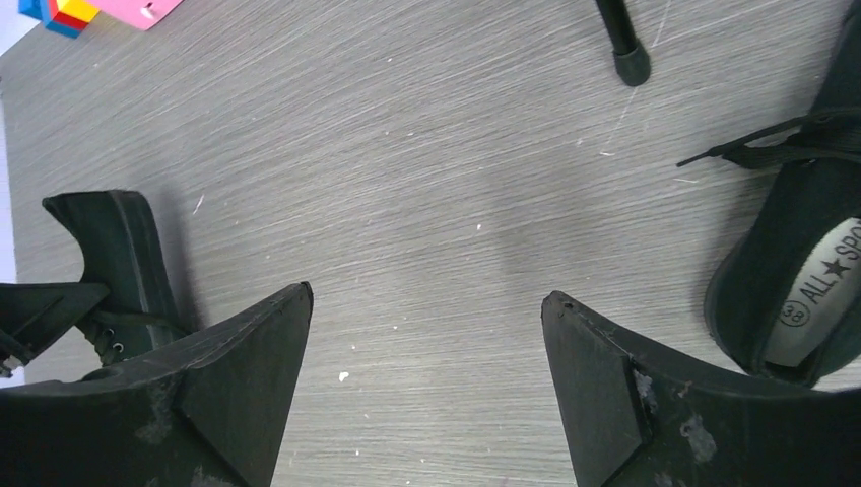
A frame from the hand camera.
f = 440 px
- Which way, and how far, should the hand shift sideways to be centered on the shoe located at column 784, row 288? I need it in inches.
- 5.9 inches right
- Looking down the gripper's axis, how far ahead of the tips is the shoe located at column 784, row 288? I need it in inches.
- 0.8 inches
